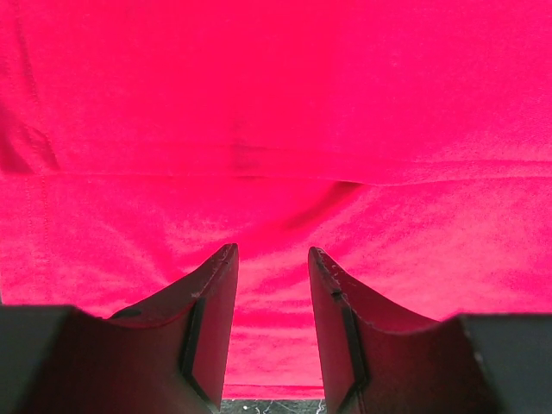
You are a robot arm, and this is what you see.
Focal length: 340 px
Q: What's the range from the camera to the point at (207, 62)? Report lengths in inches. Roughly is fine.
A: The camera is 5 in from the point at (207, 62).
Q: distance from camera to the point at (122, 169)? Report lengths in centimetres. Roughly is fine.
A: Roughly 16 cm.
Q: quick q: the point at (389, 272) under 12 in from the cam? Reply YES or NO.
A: YES
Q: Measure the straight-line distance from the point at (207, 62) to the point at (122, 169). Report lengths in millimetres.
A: I get 64 mm.
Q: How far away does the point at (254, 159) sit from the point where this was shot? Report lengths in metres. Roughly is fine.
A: Approximately 0.16 m.
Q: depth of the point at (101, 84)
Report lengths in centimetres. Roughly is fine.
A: Somewhere near 14 cm.
